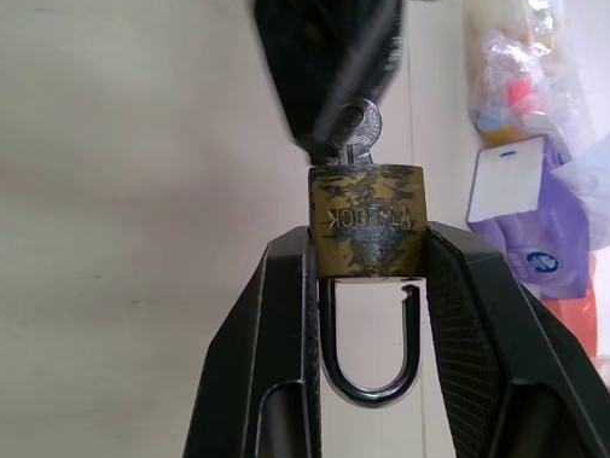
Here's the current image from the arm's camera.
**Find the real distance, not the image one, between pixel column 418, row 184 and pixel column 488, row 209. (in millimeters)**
about 289 mm

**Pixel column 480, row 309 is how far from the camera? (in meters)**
about 0.066 m

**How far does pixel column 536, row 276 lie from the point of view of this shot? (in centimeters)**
about 37.6 cm

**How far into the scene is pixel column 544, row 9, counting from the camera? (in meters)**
about 0.479 m

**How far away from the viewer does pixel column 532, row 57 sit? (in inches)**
about 16.5 in

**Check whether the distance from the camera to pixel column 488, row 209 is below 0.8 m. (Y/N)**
Y

